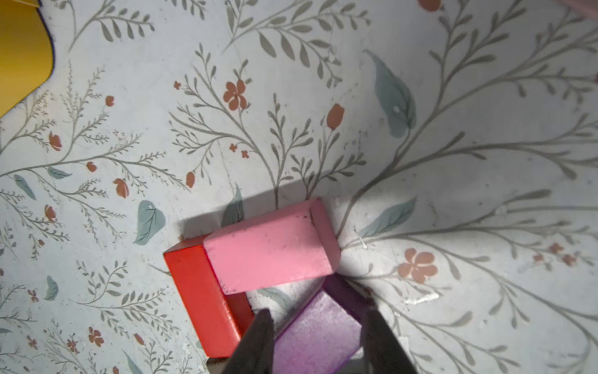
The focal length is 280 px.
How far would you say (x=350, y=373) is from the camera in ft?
0.489

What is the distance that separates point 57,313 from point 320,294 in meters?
0.239

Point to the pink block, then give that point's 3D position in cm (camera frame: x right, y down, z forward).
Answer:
[272,249], at (-1.1, 2.5, 12.6)

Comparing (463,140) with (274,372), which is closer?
(463,140)

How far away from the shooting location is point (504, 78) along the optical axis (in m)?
0.088

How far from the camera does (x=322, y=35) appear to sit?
0.107 meters

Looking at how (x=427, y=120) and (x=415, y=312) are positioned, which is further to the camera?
(x=415, y=312)

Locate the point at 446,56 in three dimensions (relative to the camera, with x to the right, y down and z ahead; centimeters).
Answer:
(5.3, -4.4, 9.3)

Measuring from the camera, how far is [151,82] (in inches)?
5.71

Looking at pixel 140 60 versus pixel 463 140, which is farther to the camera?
pixel 140 60

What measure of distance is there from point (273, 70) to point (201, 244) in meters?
0.085

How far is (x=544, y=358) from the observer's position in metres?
0.109

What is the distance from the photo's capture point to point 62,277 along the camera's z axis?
226 mm

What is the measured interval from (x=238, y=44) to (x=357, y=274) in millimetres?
112

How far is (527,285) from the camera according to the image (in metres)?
0.104

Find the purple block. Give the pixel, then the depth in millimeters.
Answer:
(315, 344), 134 millimeters

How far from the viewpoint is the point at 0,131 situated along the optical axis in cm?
20.5

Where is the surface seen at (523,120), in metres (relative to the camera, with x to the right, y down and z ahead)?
(0.079, -0.022, 0.089)
